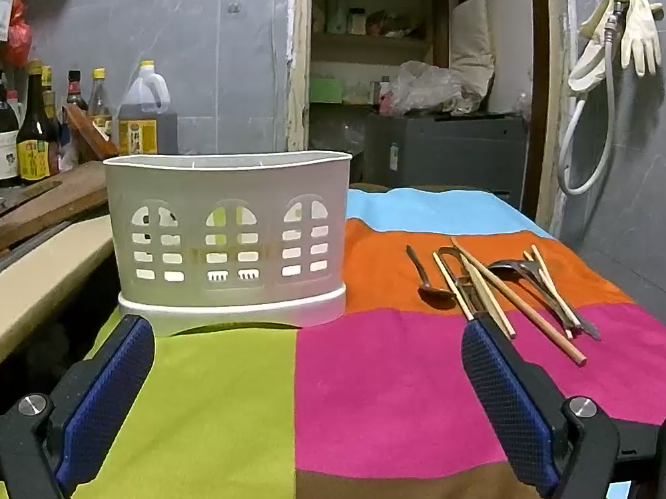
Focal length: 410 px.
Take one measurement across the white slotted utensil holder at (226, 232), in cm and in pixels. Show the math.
Actual size ≈ 17.3 cm
Opposite edges: (115, 245), (343, 241)
Size in the image = √((343 - 115)² + (245 - 241)²) = 228 px
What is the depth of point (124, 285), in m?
0.290
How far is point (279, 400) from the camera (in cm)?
21.7
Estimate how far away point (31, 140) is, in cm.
69.0
